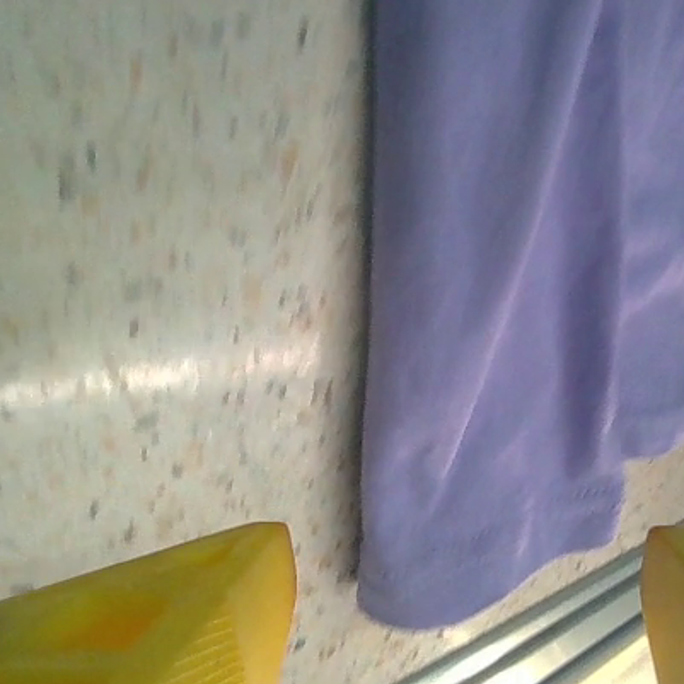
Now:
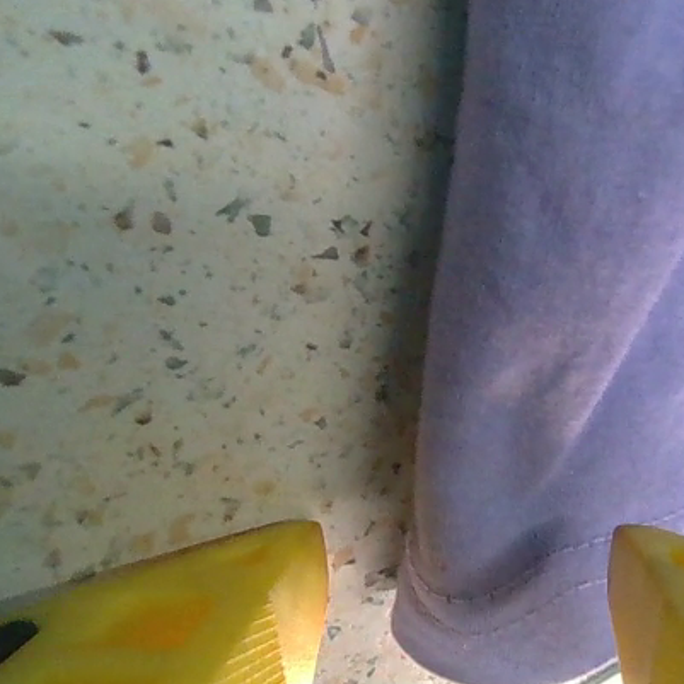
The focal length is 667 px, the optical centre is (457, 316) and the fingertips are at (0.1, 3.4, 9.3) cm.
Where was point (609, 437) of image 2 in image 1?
[466, 478]
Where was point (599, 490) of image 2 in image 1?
[462, 506]
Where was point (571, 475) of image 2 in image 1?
[444, 497]
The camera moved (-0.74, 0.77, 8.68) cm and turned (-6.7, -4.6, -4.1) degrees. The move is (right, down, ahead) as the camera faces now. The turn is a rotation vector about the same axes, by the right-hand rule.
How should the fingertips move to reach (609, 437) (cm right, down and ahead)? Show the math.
Match in image 1: (466, 478)
Lens distortion: small
With the camera's turn undone = (466, 478) rotated by (6.7, 4.6, 4.1) degrees = (510, 400)
Disparity in x = 510 - 609 = -99 px
Pixels from centre = 510 - 457 = 53 px
Depth = (focal length * move right - pixels from centre * move ahead) / disparity = (667 * (-0.74) - 53 * 8.68) / (-99) = (-493.58 - 460.04) / (-99) = -953.62 / (-99) = 9.6 cm
Right of the camera = (x - centre x) * depth / focal length = (609 - 457) * 9.6 / 667 = 2.2 cm
Down from the camera = (y - centre y) * depth / focal length = (437 - 316) * 9.6 / 667 = 1.7 cm
From the fingertips = (right, down, depth) - fingertips = (2.2, 1.7, 9.6) - (0.1, 3.4, 9.3) = (2.1, -1.7, 0.3) cm
Is that point where the fingertips would close? maybe
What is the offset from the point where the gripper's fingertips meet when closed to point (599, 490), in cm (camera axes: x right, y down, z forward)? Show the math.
Match in image 1: (462, 506)
Lens distortion: small
With the camera's turn undone = (462, 506) rotated by (6.7, 4.6, 4.1) degrees = (504, 426)
Disparity in x = 504 - 599 = -95 px
Pixels from centre = 504 - 457 = 47 px
Depth = (focal length * move right - pixels from centre * move ahead) / disparity = (667 * (-0.74) - 47 * 8.68) / (-95) = (-493.58 - 407.96) / (-95) = -901.54 / (-95) = 9.5 cm
Right of the camera = (x - centre x) * depth / focal length = (599 - 457) * 9.5 / 667 = 2.0 cm
Down from the camera = (y - centre y) * depth / focal length = (490 - 316) * 9.5 / 667 = 2.5 cm
From the fingertips = (right, down, depth) - fingertips = (2.0, 2.5, 9.5) - (0.1, 3.4, 9.3) = (1.9, -0.9, 0.2) cm
Is that point where the fingertips would close? maybe
